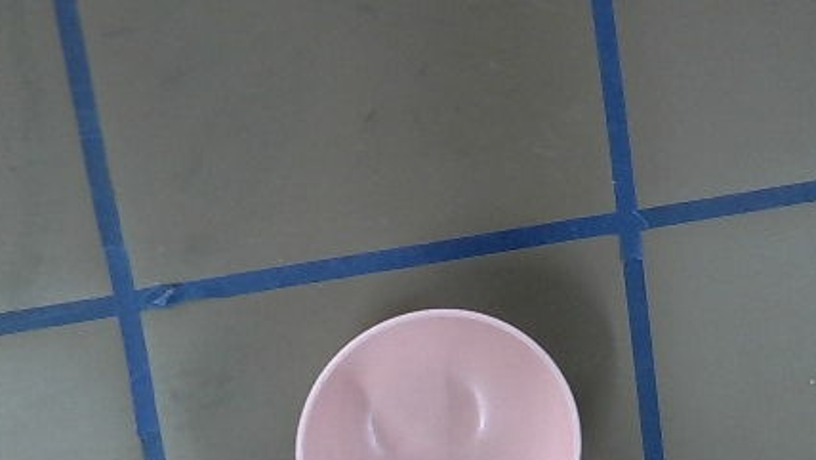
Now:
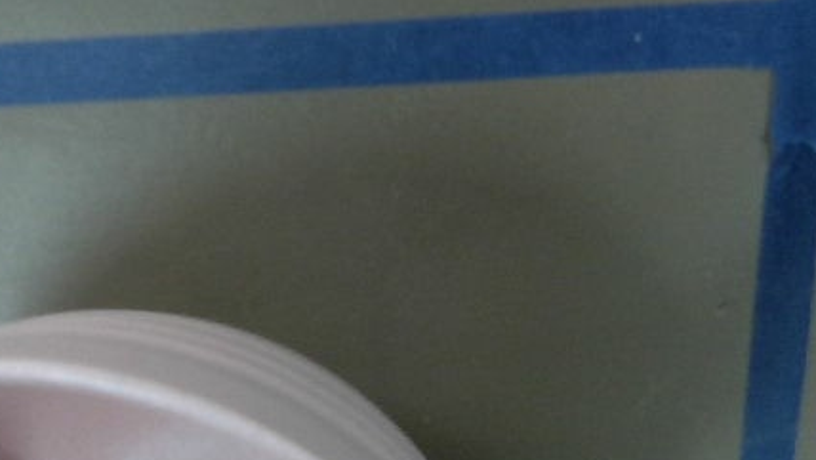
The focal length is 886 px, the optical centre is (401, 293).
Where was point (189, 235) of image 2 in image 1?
[377, 316]
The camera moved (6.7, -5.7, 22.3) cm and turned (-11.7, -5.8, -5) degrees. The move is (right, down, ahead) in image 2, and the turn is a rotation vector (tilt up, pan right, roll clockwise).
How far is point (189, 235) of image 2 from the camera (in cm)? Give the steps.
Same point in image 1: (377, 316)
Lens distortion: small
Corrected for the turn = (377, 316) rotated by (11.7, 5.8, 5) degrees = (473, 135)
Shift in x = 473 − 189 = 284 px
Pixels from centre = 473 − 401 = 72 px
Depth = (focal length × move right − pixels from centre × move ahead) / shift = (886 × 6.7 − 72 × 22.3) / 284 = (5936.2 − 1605.6) / 284 = 4330.6 / 284 = 15.2 cm
